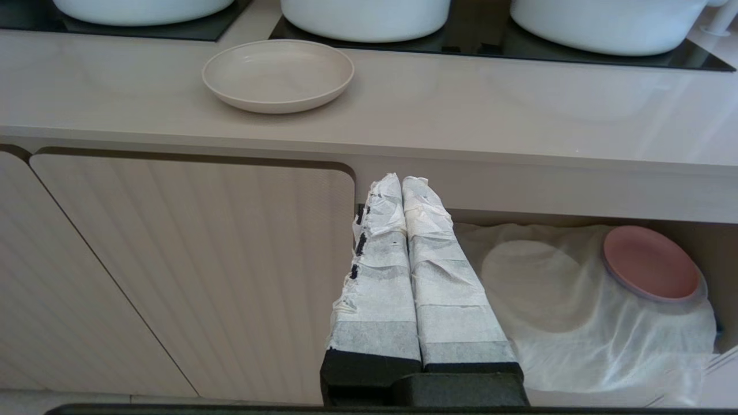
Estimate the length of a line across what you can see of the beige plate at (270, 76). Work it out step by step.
Actual size ≈ 19.3 cm
Edge pixels: (202, 76), (352, 76)
Size in pixels = 352 − 202 = 150 px
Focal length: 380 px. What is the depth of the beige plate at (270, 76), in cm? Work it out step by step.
Depth = focal length × actual size ÷ size in pixels = 380 × 19.3 ÷ 150 = 48.9 cm
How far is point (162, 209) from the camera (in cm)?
50.3
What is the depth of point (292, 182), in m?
0.466
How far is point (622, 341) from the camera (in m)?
0.771
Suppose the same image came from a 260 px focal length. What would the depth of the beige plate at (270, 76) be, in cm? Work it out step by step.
Depth = focal length × actual size ÷ size in pixels = 260 × 19.3 ÷ 150 = 33.5 cm
